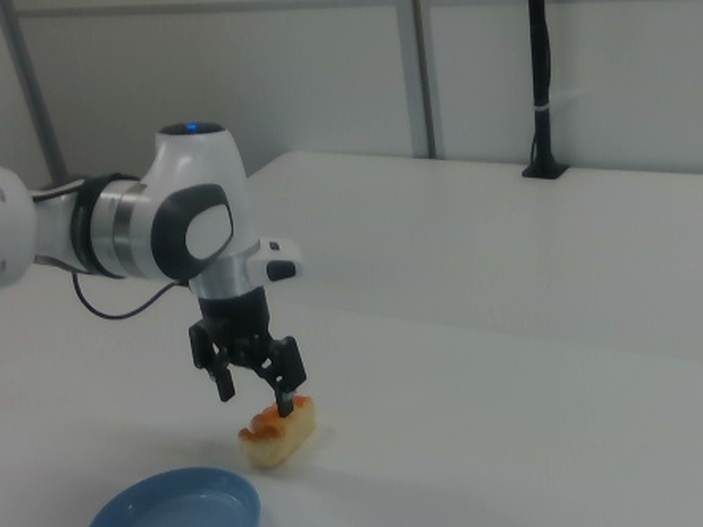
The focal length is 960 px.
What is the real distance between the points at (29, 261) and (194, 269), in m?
0.215
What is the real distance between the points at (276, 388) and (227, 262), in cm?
16.7
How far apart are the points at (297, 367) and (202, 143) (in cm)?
27.8
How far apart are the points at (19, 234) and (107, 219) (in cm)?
19.7
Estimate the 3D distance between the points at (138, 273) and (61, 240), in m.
0.082
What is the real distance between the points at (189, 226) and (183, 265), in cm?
4.0
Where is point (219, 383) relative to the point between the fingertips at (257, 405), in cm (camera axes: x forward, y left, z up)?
0.0, 4.6, 2.7
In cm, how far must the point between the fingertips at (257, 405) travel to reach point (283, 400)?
5.5
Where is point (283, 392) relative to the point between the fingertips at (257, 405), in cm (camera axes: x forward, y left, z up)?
-4.9, -3.7, 1.7
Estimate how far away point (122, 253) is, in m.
0.929
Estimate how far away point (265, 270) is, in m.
1.048
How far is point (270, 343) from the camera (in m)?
1.089
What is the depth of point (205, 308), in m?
1.067
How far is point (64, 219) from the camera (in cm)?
94.2
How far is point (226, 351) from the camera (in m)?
1.114
